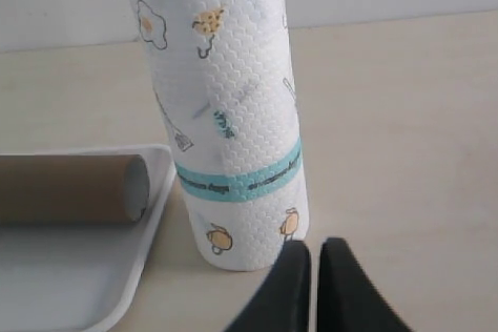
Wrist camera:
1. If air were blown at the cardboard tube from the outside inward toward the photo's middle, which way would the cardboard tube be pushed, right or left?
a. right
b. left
a
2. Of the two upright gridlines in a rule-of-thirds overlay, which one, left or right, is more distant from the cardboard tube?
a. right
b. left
a
